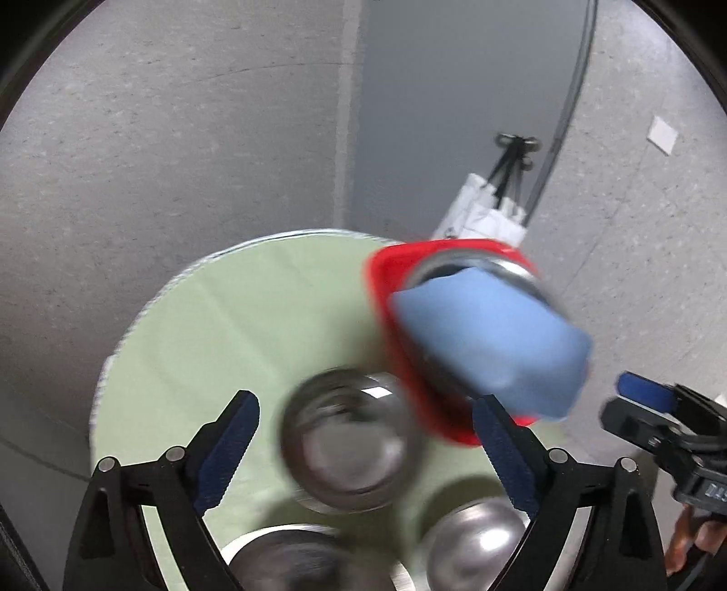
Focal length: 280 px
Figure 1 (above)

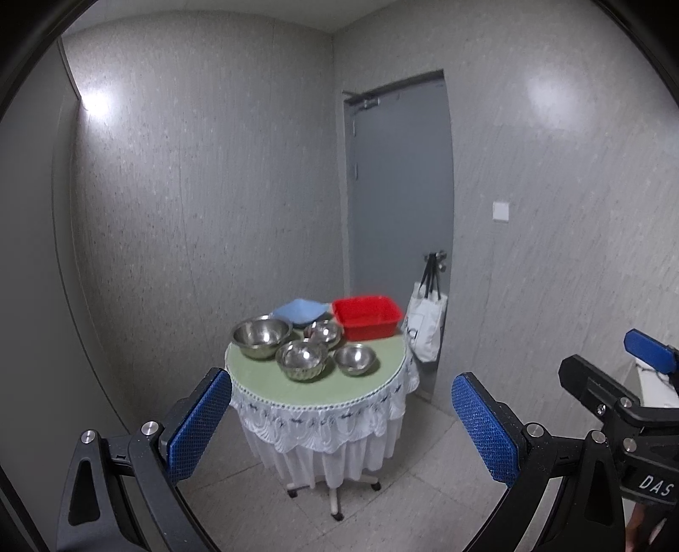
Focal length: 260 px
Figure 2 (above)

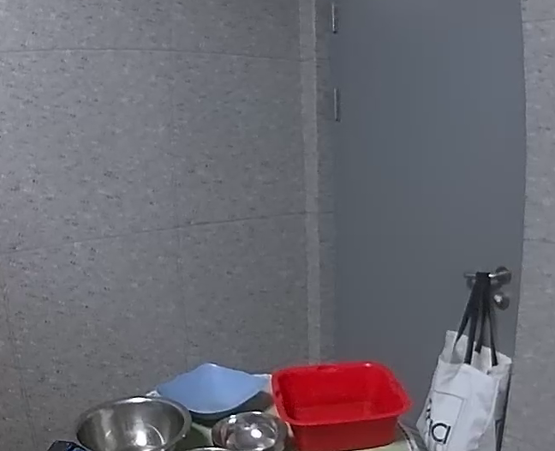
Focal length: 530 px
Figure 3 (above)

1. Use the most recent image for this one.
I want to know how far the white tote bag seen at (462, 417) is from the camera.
147.7 cm.
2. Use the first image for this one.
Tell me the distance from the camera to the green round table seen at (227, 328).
35.9 cm.
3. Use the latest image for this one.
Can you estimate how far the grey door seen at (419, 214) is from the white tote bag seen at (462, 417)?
71.0 cm.
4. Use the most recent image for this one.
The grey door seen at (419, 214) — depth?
183.5 cm.
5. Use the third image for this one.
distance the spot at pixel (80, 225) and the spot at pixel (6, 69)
56.0 cm.
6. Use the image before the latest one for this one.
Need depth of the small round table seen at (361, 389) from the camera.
69.4 cm.
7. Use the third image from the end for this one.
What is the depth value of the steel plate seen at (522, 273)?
28.3 cm.
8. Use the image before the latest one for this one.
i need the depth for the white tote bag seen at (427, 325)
152.1 cm.
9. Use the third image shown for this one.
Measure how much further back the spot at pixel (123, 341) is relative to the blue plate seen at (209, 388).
62.7 cm.
